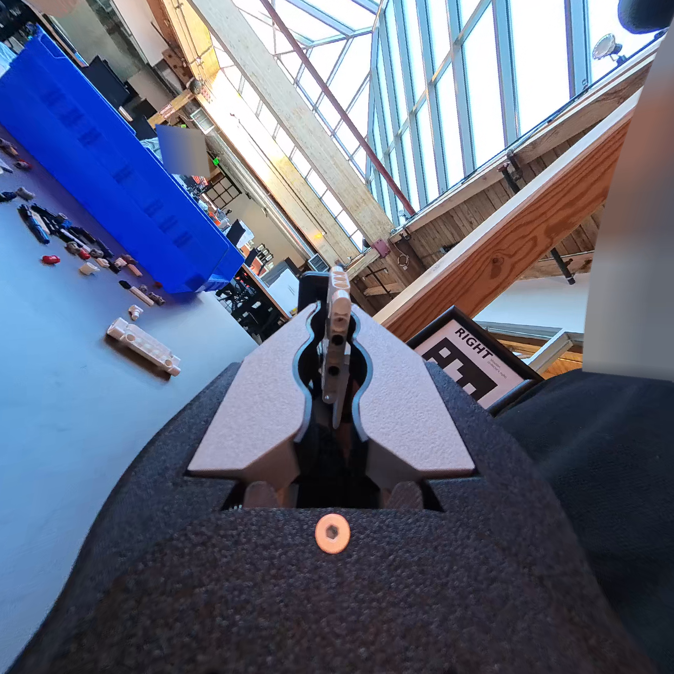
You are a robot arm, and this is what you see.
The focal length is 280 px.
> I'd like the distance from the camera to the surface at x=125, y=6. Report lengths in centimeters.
Roughly 486.3 centimeters
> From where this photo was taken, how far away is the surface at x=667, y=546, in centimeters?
Roughly 16.1 centimeters
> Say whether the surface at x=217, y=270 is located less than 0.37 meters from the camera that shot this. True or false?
False
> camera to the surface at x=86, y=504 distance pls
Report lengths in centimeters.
Roughly 11.4 centimeters
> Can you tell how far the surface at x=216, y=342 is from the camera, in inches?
Roughly 15.8 inches
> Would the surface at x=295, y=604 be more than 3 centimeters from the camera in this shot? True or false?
True
